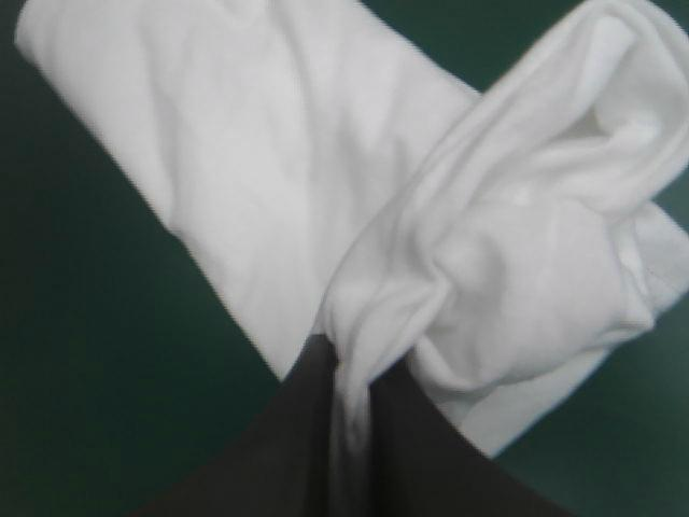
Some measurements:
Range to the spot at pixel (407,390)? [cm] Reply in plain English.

The scene depth at the spot at pixel (407,390) is 9.3 centimeters.

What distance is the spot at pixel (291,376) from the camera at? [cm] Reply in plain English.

From where the picture was taken, the spot at pixel (291,376) is about 9.8 centimeters away.

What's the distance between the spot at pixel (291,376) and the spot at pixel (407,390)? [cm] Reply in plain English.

The distance separating the spot at pixel (291,376) and the spot at pixel (407,390) is roughly 2.1 centimeters.

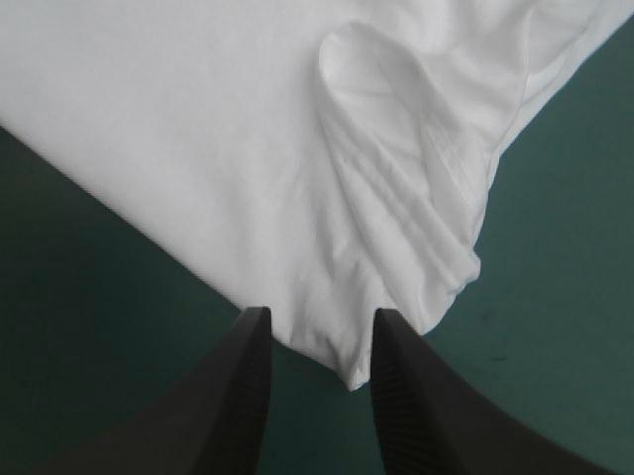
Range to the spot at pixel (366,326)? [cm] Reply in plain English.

The scene depth at the spot at pixel (366,326) is 24.9 centimeters.

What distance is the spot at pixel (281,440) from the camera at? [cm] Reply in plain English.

From where the picture was taken, the spot at pixel (281,440) is about 25.0 centimeters away.

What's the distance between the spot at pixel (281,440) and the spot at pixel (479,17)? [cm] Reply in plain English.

The distance separating the spot at pixel (281,440) and the spot at pixel (479,17) is roughly 24.8 centimeters.

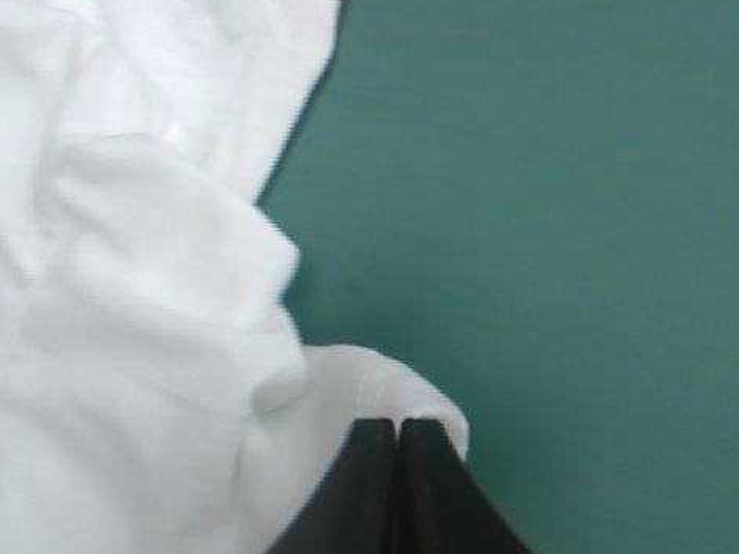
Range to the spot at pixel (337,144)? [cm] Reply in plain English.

The scene depth at the spot at pixel (337,144) is 20.2 centimeters.

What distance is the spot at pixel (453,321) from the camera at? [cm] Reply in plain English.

From where the picture was taken, the spot at pixel (453,321) is about 19.9 centimeters away.

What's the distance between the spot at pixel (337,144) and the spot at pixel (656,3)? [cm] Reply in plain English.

The distance separating the spot at pixel (337,144) and the spot at pixel (656,3) is roughly 9.2 centimeters.

